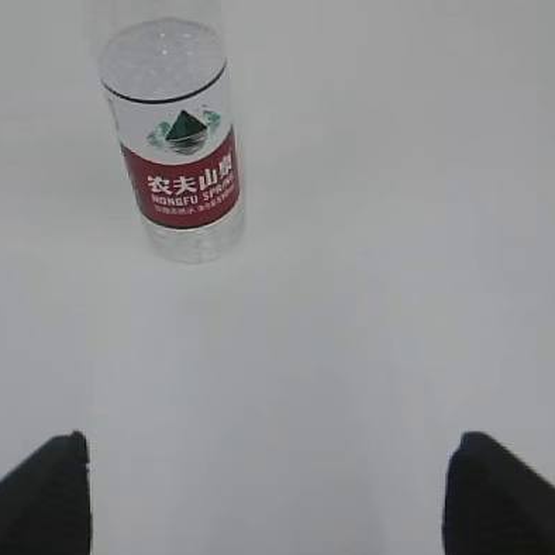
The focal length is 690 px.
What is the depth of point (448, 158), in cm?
46.0
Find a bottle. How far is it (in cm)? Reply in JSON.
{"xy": [158, 50], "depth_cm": 31.1}
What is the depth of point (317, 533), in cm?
32.6
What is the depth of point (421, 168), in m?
0.46
